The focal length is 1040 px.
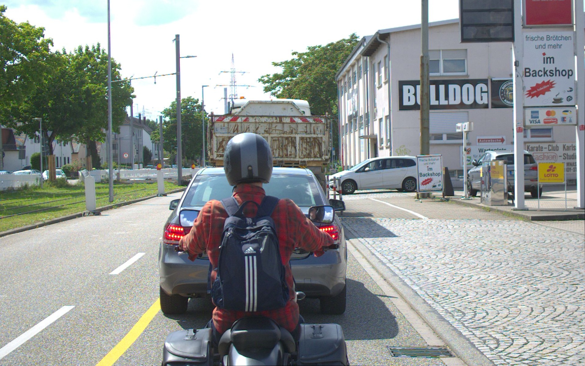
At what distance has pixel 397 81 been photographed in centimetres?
5145

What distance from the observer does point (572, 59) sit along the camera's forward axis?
25533 millimetres

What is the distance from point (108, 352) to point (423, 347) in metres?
2.62

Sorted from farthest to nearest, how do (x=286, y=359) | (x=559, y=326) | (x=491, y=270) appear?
(x=491, y=270) > (x=559, y=326) > (x=286, y=359)

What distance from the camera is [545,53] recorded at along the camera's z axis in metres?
25.5

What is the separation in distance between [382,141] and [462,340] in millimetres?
50898

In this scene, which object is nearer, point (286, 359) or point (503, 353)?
point (286, 359)

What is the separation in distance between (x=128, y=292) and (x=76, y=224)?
14.4 meters

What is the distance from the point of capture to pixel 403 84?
4952cm

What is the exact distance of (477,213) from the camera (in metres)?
25.9

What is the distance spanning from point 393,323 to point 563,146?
41537 mm

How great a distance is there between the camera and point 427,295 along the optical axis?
11.8m

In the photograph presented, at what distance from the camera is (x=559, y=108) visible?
25492 mm

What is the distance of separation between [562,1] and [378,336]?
1805 cm

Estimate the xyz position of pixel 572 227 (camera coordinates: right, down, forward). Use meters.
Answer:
(5.69, 0.97, 21.04)

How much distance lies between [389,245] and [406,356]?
32.7 feet

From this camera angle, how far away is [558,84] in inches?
1006

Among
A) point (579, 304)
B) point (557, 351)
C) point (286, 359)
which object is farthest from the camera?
point (579, 304)

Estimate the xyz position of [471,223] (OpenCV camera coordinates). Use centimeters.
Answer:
(396, 96, 2281)

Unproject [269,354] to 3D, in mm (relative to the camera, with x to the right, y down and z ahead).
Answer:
(-90, 761, 4577)

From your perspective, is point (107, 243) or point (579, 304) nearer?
point (579, 304)

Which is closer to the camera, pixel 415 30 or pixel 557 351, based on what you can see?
pixel 557 351

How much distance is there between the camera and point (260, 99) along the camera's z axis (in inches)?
1109
